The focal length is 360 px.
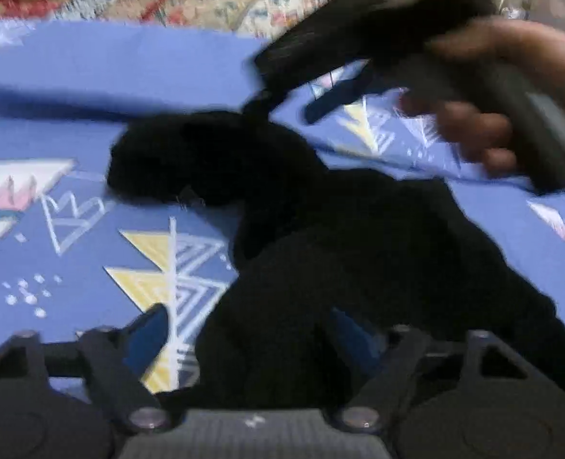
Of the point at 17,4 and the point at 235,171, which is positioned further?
the point at 17,4

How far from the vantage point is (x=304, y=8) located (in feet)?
1.495

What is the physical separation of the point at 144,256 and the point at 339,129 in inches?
10.50

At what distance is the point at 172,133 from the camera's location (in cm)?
22.8

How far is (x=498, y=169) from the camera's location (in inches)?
6.34

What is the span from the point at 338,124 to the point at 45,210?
31.1 centimetres

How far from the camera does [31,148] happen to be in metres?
0.275

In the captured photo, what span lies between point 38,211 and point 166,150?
10.9cm

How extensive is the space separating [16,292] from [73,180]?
11.7cm

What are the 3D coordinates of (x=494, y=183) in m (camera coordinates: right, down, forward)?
(0.287, -0.061, 0.425)

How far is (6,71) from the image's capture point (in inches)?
12.02

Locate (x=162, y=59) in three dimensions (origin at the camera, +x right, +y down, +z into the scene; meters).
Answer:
(-0.134, -0.197, 0.366)

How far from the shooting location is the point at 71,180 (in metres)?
0.254

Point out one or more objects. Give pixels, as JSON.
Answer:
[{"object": "black pants", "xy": [365, 262]}]

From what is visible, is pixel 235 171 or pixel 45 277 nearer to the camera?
pixel 45 277

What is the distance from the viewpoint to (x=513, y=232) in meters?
0.352

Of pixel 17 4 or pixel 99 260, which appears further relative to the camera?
pixel 17 4

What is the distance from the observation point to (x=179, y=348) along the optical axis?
6.92 inches
